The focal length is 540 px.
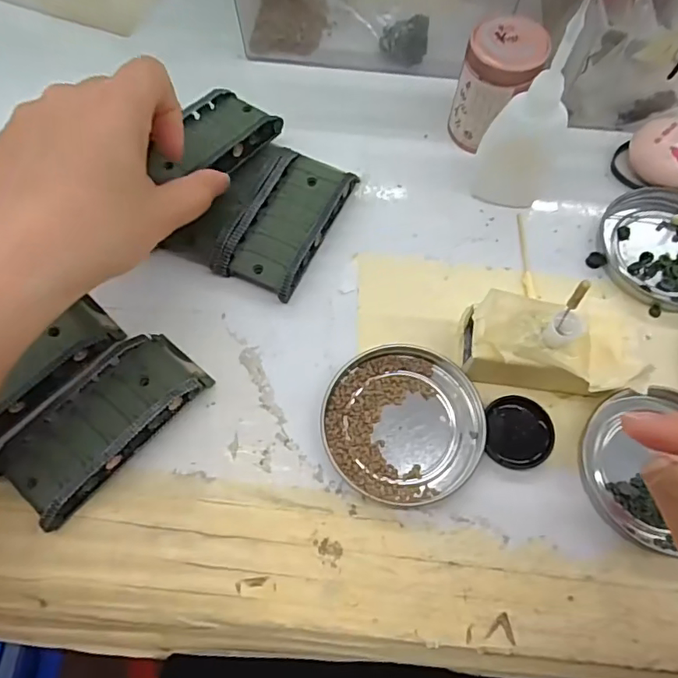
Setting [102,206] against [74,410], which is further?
[74,410]

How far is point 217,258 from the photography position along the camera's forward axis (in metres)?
0.299

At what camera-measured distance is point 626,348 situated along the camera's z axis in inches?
10.03

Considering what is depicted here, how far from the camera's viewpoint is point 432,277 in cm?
31.0

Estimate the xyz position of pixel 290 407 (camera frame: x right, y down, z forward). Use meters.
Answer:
(-0.025, 0.035, 0.277)

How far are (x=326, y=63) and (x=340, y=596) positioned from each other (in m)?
0.340

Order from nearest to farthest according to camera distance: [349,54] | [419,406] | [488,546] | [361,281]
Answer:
[488,546] < [419,406] < [361,281] < [349,54]

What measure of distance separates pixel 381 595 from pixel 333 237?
0.194 m

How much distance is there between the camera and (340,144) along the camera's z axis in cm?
34.9

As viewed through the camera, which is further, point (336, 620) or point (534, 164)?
point (534, 164)

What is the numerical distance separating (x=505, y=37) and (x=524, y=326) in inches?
6.46

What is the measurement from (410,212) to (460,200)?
33 mm

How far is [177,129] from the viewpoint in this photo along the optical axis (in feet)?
0.889

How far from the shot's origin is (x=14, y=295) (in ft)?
0.651

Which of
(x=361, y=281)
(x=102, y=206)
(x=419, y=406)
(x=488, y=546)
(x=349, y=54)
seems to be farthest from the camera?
(x=349, y=54)

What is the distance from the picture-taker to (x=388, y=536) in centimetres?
25.2

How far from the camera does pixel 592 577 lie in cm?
24.7

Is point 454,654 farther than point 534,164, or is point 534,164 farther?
point 534,164

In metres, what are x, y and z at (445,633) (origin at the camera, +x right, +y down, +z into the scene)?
(0.047, 0.129, 0.236)

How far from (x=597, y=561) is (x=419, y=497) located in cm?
8.7

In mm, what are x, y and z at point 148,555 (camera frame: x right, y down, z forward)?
(-85, 96, 239)

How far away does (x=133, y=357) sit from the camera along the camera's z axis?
27.2cm
